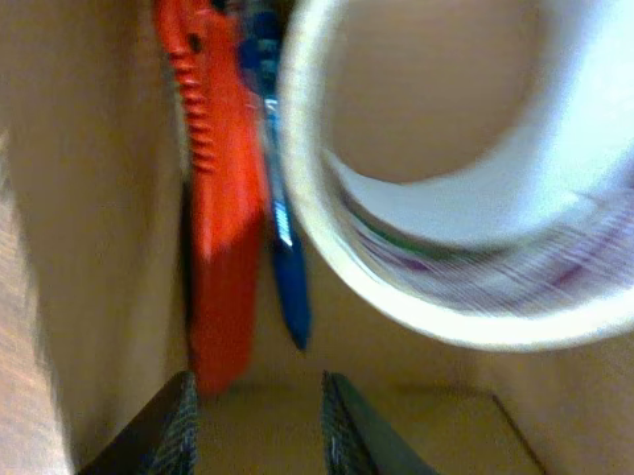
Splitting the image with a vertical line between the red utility knife at (x=198, y=31) and the white tape roll at (x=585, y=279), is the red utility knife at (x=198, y=31) in the left or right part?
Answer:
left
In image coordinates where y increases downward, which object has the bigger y value: the white tape roll at (x=585, y=279) or the red utility knife at (x=198, y=31)?
Answer:
the white tape roll
After a horizontal flip of this frame, like a selfie preview, where would the red utility knife at (x=198, y=31) appear: left or right?
Answer:
right
If a printer prints this photo starting from its top edge, which of the white tape roll at (x=585, y=279) or the red utility knife at (x=198, y=31) gets printed first?
Answer:
the red utility knife
From the camera's view, does the white tape roll at (x=585, y=279) add to the count of things on the gripper's left side?
Answer:
no
